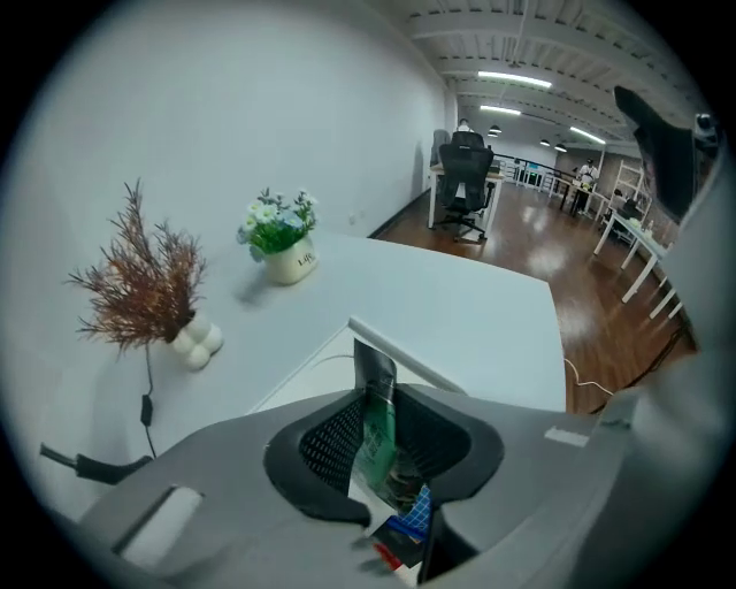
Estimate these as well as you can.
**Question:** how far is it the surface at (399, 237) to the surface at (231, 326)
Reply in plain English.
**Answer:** The segment joining the surface at (399, 237) and the surface at (231, 326) has a length of 192.7 centimetres.

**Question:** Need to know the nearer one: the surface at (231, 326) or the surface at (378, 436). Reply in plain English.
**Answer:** Out of the surface at (231, 326) and the surface at (378, 436), closest to the camera is the surface at (378, 436).

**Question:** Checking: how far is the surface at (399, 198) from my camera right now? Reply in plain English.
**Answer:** In this image, the depth of the surface at (399, 198) is roughly 225.1 centimetres.

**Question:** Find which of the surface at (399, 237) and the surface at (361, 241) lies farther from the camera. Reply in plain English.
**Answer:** In terms of distance to the camera, between the surface at (399, 237) and the surface at (361, 241) the larger belongs to the surface at (399, 237).

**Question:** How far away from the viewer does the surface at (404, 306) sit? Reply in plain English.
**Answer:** The surface at (404, 306) has a depth from the camera of 28.9 centimetres.

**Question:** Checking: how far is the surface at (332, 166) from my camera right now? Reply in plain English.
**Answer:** The estimated depth of the surface at (332, 166) from the camera is 112.5 centimetres.

